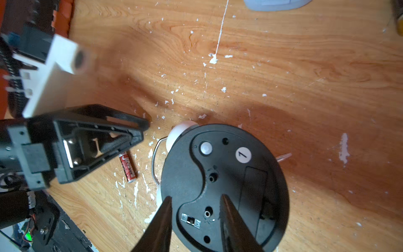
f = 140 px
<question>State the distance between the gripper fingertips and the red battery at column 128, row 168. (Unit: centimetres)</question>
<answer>16.9</answer>
